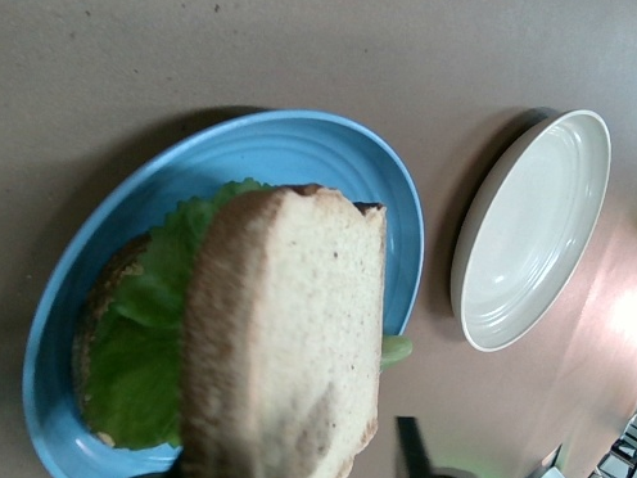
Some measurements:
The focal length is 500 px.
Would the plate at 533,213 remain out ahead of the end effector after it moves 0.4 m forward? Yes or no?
No.

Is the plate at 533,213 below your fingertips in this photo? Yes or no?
No.

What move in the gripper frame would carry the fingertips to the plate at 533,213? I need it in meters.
Right 0.169 m; up 0.074 m; forward 0.257 m.

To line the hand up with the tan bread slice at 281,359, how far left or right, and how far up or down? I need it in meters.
Left 0.003 m; up 0.045 m.

